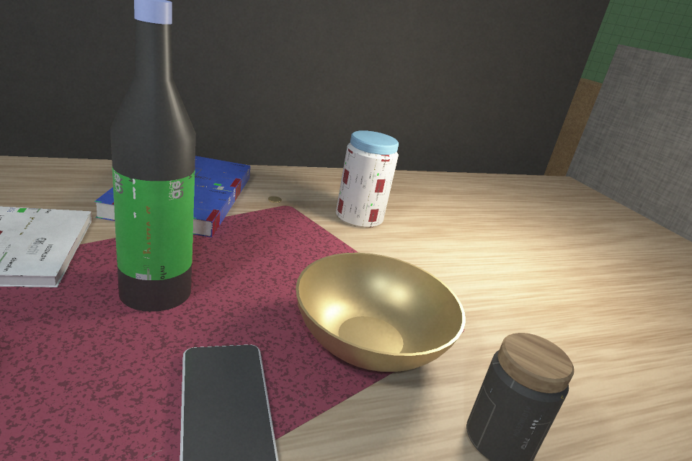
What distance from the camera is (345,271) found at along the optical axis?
0.575 metres

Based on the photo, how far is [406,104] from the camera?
3.645 ft

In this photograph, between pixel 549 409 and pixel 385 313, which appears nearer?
pixel 549 409

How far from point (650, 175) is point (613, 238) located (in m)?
0.248

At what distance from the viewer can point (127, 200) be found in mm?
453

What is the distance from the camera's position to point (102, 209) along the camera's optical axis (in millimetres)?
658

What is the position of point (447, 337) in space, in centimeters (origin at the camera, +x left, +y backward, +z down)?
(-10.6, -50.1, 11.1)

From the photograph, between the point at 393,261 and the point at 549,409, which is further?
the point at 393,261

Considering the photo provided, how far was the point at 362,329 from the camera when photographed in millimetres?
538

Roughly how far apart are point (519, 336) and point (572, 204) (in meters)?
0.761

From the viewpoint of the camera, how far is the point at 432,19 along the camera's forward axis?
3.392ft

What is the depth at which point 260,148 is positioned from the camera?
104.0 centimetres

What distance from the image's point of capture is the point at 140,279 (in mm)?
491

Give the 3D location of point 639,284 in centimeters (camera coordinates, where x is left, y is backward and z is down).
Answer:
(-46.6, -76.6, 8.7)

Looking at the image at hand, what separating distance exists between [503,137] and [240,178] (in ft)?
2.480

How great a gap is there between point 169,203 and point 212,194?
0.276 m

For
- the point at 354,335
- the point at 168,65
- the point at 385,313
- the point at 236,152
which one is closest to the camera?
the point at 168,65
